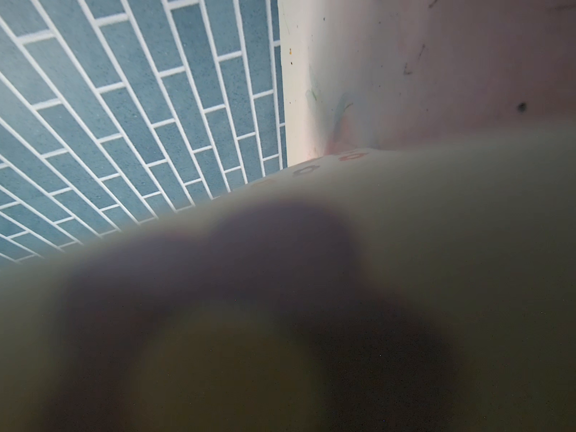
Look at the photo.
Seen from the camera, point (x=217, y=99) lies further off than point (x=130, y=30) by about 9 cm.
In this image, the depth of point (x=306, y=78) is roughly 28 cm.
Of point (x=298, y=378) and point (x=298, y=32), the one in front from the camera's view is point (x=298, y=378).
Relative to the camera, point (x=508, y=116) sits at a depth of 10 cm.
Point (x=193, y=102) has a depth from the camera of 37 cm.
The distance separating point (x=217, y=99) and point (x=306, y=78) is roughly 17 cm.
